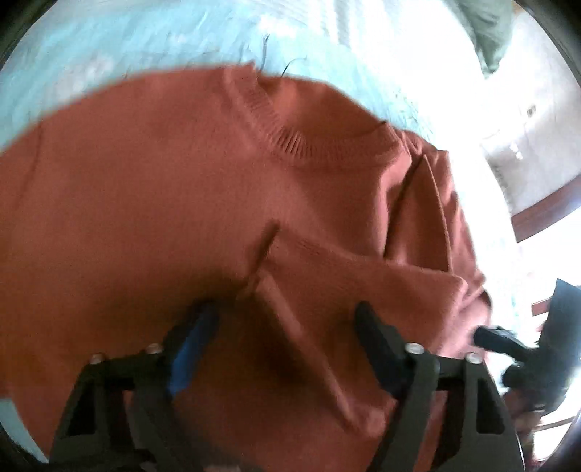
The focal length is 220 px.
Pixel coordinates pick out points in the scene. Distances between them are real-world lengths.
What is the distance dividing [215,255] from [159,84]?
0.439 ft

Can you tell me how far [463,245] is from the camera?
21.1 cm

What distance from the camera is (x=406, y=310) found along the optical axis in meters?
0.110

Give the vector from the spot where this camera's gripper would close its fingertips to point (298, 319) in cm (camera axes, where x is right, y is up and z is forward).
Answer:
(0.7, -0.7, -1.2)

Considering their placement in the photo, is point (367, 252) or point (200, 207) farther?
point (367, 252)

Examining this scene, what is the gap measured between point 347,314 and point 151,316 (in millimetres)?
107

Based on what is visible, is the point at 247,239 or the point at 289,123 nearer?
the point at 247,239

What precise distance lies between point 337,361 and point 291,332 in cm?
3.8

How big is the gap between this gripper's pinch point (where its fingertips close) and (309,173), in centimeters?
8.9

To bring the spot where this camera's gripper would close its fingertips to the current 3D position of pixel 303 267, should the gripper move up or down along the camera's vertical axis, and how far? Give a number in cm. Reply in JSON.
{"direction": "up", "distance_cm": 2.1}

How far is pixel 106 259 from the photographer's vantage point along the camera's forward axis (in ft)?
0.283

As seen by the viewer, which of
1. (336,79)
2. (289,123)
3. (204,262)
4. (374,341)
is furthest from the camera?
(336,79)

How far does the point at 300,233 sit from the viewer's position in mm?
135

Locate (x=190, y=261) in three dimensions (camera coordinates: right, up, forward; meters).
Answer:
(-0.048, -0.009, 0.106)

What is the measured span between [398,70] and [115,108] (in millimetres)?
452

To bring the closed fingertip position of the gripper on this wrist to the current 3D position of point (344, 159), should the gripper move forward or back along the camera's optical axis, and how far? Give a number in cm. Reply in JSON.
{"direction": "forward", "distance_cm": 2.6}

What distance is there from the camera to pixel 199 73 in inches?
4.91

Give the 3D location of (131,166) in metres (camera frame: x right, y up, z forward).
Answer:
(-0.087, 0.044, 0.100)

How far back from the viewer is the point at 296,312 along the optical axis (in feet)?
0.391

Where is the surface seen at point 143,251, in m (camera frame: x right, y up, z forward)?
(-0.071, -0.004, 0.096)

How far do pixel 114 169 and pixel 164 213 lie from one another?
4.4 cm

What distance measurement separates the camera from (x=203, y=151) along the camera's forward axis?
0.400 ft

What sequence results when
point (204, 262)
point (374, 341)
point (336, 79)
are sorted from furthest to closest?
point (336, 79)
point (204, 262)
point (374, 341)

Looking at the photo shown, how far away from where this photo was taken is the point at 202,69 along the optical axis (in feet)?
0.418

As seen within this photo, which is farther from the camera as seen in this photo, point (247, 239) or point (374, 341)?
point (247, 239)

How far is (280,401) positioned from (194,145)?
0.156m

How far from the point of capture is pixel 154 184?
0.104 meters
